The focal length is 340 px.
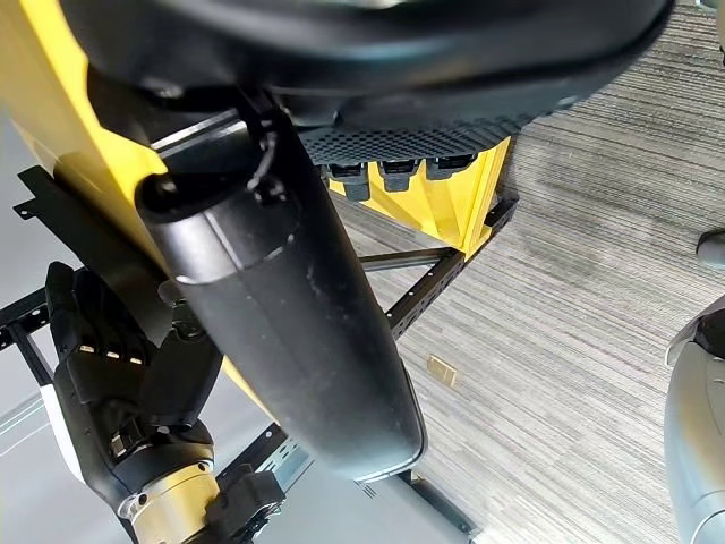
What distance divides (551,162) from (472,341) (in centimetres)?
56.9

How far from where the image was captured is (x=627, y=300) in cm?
67.6

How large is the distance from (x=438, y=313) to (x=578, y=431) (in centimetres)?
49.3

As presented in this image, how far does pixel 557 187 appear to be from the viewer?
0.649 metres

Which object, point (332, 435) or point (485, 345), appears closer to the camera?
point (332, 435)

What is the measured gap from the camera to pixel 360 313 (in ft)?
0.255

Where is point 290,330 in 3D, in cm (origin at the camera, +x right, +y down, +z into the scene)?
(-1.4, 1.0, 7.1)

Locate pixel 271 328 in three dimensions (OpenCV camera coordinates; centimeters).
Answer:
(-1.8, 0.9, 7.0)

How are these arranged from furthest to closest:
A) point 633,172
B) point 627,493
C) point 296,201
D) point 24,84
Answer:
point 627,493, point 633,172, point 24,84, point 296,201

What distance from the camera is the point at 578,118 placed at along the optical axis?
1.869ft

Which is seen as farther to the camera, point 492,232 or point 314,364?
point 492,232

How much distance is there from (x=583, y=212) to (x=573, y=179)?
0.219 feet

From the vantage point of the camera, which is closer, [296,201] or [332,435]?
[296,201]

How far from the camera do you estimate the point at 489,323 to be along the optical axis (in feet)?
3.120

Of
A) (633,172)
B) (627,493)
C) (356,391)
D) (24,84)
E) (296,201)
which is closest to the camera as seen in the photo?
(296,201)

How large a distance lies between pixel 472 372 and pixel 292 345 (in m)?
1.143

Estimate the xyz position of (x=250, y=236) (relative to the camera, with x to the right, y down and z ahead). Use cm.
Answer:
(-1.9, -0.8, 6.1)

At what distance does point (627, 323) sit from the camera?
27.64 inches

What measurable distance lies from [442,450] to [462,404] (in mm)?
440

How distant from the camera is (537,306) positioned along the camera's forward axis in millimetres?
824

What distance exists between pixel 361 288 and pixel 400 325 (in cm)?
45.4

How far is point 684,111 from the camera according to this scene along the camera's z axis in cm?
47.9

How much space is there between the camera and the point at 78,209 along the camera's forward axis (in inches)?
12.76
